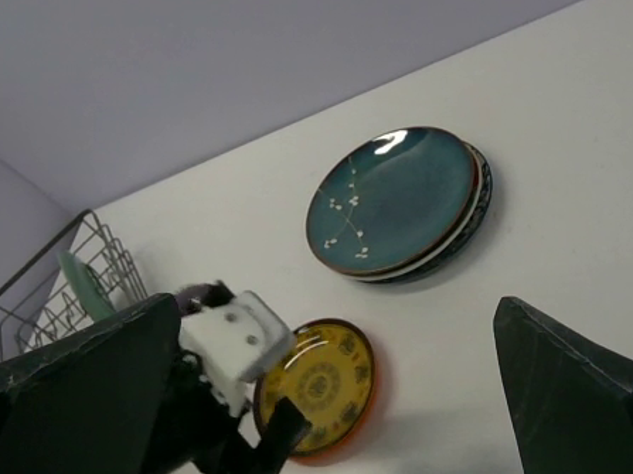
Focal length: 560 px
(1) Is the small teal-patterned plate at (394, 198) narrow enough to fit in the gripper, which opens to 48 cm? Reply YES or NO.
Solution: YES
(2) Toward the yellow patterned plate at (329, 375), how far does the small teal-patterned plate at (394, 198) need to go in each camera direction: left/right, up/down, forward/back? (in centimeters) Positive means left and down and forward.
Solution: (7.5, 19.5, -7.5)
